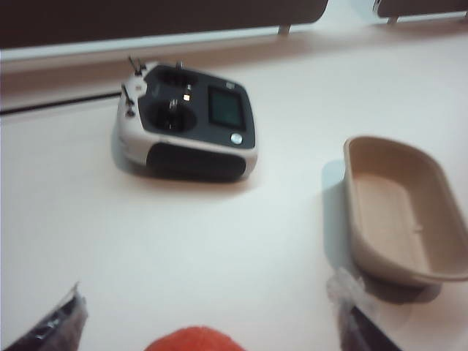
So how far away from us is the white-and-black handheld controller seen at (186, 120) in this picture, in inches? That's 13.7 inches.
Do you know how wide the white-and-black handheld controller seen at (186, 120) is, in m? About 0.148 metres across.
